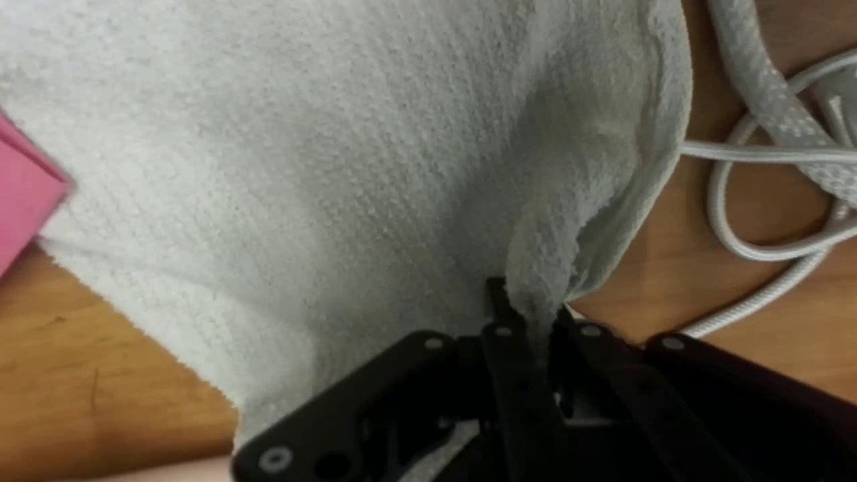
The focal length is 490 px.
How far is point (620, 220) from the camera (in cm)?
17.3
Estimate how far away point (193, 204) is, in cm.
17.2
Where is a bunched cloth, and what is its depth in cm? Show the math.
Position in the image: (300, 167)
Edge pixels: (47, 223), (642, 223)
Apparent span = 642 − 47 = 595 px
Actual span ≈ 20.7 cm
Distance = focal length × actual span ÷ apparent span = 490 × 20.7 ÷ 595 = 17.0 cm
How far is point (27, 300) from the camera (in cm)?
18.8
